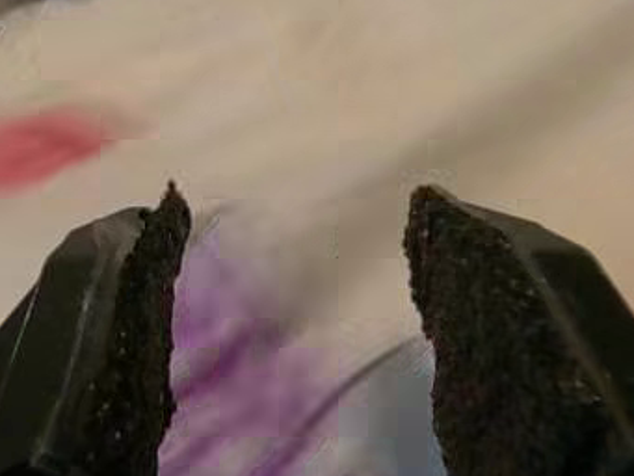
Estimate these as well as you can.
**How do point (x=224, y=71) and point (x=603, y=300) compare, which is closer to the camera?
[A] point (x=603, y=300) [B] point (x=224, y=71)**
[A]

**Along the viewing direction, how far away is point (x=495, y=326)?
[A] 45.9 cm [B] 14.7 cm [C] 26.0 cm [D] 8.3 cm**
[D]

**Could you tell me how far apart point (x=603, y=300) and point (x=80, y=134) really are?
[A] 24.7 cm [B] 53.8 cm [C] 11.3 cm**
[A]

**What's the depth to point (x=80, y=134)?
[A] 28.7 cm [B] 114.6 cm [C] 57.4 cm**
[A]

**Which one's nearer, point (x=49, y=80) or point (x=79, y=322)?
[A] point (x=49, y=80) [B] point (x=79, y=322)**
[B]

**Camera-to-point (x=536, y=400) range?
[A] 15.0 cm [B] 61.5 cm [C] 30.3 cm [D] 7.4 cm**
[D]

